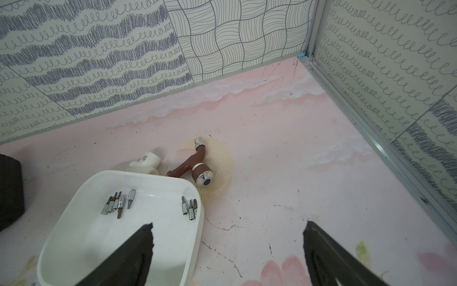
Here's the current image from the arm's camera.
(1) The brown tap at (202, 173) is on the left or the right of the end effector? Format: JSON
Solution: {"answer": "left"}
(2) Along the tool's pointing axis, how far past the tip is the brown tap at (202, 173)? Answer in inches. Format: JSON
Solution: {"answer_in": 7.1}
